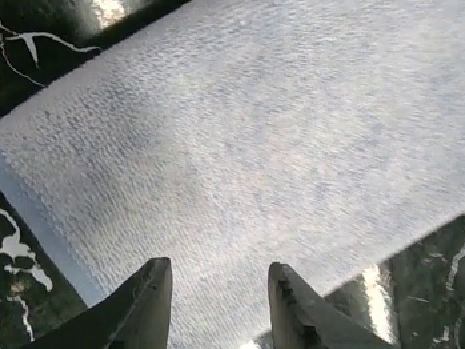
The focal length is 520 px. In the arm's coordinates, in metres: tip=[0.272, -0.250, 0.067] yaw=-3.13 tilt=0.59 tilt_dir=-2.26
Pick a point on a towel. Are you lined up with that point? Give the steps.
Towel: pixel (352, 92)
Spot straight below the gripper: (181, 229)
Gap right in the picture ≈ 0.062 m
Gap up in the picture ≈ 0.043 m
Picture right, in the arm's axes = (cos(yaw), sin(yaw)) = (cos(-3.13), sin(-3.13)) = (-1.000, -0.012)
Picture up, in the arm's axes = (-sin(yaw), cos(yaw)) = (0.012, -1.000)
Move = gap right × picture right + gap up × picture up = 0.062 × (-1.000, -0.012) + 0.043 × (0.012, -1.000) = (-0.061, -0.044) m
New position = tip + move = (0.272, -0.250) + (-0.061, -0.044) = (0.211, -0.294) m
Distance to move = √((-0.061)² + (-0.044)²) = 0.075 m
Lined up (within 0.02 m)? 0.075 ≥ 0.02, so no
